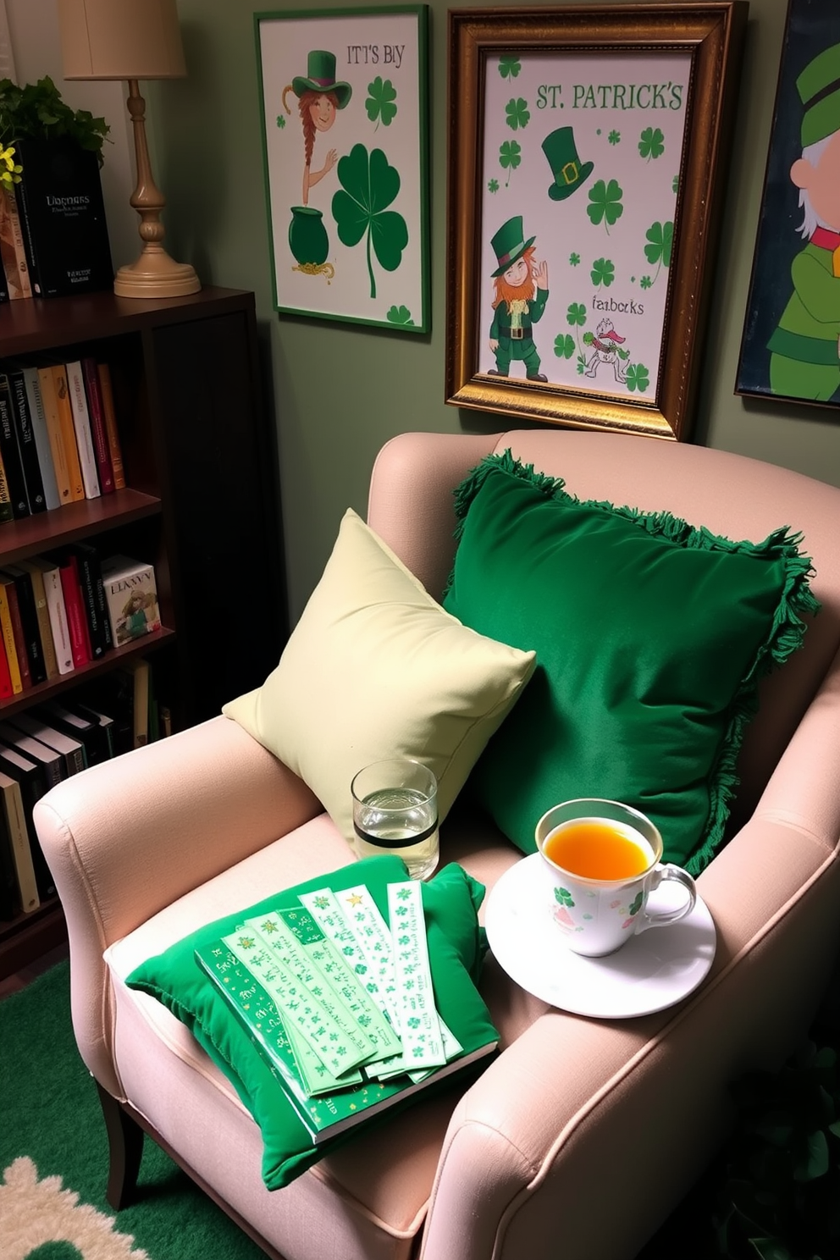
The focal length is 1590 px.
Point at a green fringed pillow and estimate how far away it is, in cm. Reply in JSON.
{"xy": [621, 652], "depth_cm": 162.3}
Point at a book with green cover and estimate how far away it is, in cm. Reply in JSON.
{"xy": [299, 1004], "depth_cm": 144.0}
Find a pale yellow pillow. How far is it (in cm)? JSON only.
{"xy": [380, 681], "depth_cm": 167.8}
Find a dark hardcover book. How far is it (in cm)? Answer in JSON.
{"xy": [63, 218], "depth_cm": 220.4}
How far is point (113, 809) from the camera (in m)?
1.662
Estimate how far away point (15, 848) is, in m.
2.163
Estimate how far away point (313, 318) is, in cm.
227.8
